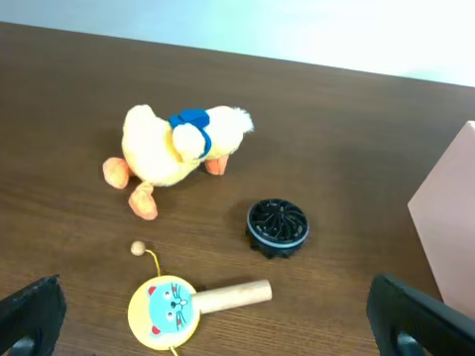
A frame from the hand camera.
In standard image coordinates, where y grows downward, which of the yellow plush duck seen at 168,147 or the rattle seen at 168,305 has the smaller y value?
The yellow plush duck.
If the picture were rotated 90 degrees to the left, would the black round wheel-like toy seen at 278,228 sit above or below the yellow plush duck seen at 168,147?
Above.
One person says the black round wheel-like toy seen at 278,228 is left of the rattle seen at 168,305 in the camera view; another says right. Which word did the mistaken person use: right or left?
Left.
